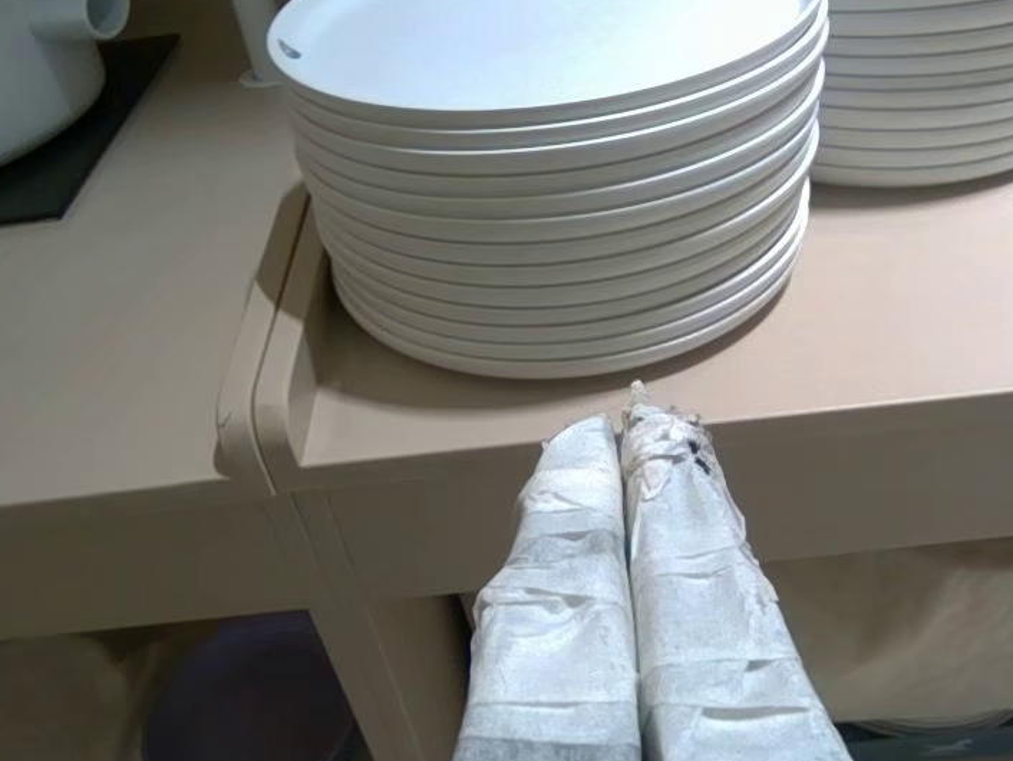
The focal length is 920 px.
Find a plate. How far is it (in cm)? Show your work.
Location: (415, 48)
Opposite edges: (270, 47), (785, 47)
Apparent size = 785 - 270 = 515 px
True size ≈ 20.5 cm
Distance = focal length · true size / apparent size = 920 · 20.5 / 515 = 36.6 cm
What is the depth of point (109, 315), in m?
0.48
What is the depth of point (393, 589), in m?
0.45
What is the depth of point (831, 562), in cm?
62.7
